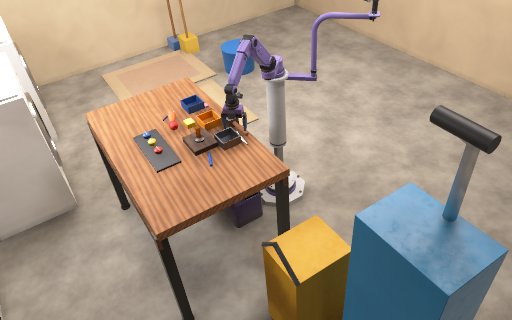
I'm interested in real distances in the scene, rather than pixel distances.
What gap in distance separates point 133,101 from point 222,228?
1.040m

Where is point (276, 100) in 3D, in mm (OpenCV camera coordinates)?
(126, -366, 2548)

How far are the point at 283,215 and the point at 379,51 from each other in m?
3.119

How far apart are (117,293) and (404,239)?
75.67 inches

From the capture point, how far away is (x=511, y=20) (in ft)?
11.539

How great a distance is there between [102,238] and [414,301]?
88.97 inches

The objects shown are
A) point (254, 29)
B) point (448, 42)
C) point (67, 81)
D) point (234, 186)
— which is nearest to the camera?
point (234, 186)

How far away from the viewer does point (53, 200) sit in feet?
9.849

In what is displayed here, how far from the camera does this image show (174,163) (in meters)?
2.148

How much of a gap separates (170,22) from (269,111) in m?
3.065

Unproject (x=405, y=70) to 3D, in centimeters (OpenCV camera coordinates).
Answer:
(156.6, -93.7, 434.0)

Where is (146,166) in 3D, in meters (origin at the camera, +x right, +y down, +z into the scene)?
(-0.573, 0.034, 2.167)

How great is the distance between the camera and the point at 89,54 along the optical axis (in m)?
4.781

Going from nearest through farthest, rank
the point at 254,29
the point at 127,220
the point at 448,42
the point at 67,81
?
the point at 127,220 → the point at 448,42 → the point at 67,81 → the point at 254,29

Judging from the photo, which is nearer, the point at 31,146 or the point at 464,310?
the point at 464,310

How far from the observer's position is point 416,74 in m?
4.262

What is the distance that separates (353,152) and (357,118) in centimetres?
49.0

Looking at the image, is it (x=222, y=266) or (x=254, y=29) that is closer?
(x=222, y=266)

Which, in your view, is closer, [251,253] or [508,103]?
[251,253]

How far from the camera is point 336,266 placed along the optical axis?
6.255ft

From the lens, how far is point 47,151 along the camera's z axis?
2.785 metres

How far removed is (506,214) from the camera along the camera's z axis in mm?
2789

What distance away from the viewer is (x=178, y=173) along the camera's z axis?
2106 mm
